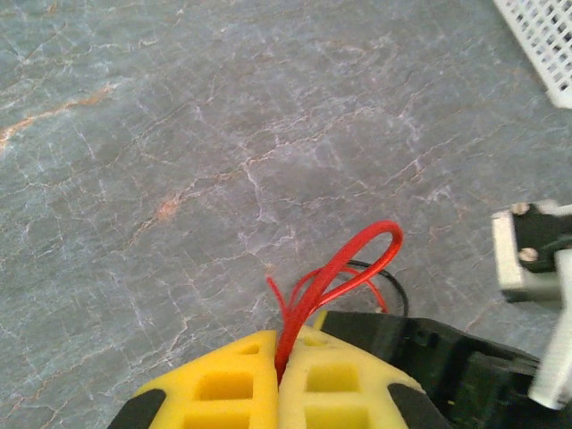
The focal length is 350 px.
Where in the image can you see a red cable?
(357, 260)

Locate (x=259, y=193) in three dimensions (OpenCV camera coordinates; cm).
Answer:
(-1.5, -1.5, 24.8)

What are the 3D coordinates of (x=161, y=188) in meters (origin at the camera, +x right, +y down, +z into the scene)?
(-0.081, -0.018, 0.235)

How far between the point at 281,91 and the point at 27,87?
0.181m

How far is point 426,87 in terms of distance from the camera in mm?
318

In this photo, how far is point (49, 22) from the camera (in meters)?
0.262

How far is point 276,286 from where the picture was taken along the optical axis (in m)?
0.228

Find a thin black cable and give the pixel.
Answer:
(400, 290)

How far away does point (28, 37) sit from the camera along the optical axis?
0.833 ft

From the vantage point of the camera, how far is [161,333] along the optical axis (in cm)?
20.4

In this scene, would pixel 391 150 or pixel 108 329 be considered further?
pixel 391 150

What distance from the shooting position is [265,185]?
251mm

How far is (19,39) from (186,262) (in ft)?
0.674

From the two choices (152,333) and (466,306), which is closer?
(152,333)

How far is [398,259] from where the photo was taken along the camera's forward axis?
0.825 feet

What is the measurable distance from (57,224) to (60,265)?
1.03 inches

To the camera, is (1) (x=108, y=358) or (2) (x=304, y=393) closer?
(2) (x=304, y=393)

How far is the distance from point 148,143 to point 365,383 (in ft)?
0.737

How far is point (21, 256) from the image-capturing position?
20.4 cm
